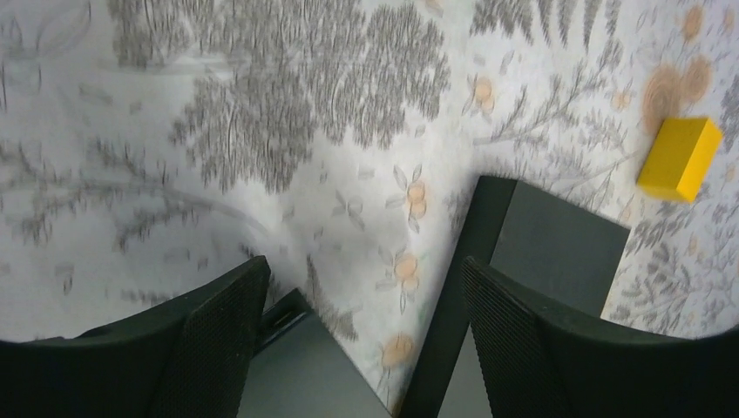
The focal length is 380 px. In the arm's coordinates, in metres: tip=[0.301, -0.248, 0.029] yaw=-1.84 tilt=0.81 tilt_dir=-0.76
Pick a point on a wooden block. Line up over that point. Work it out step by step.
Wooden block: at (688, 137)
Spot straight below the gripper: (346, 248)
Offset right in the picture ≈ 0.225 m
Offset up in the picture ≈ 0.051 m
Picture right, in the arm's axes = (cos(yaw), sin(yaw)) = (cos(-1.84), sin(-1.84)) = (-0.266, -0.964)
Picture up, in the arm's axes = (-sin(yaw), cos(yaw)) = (0.964, -0.266)
Move = offset right × picture right + offset up × picture up = 0.225 × (-0.266, -0.964) + 0.051 × (0.964, -0.266) = (-0.011, -0.230) m
New position = tip + move = (0.301, -0.248) + (-0.011, -0.230) = (0.290, -0.478) m
Distance to move = √((-0.011)² + (-0.230)²) = 0.230 m
Lined up before the move (within 0.02 m)? 0.230 ≥ 0.02, so no
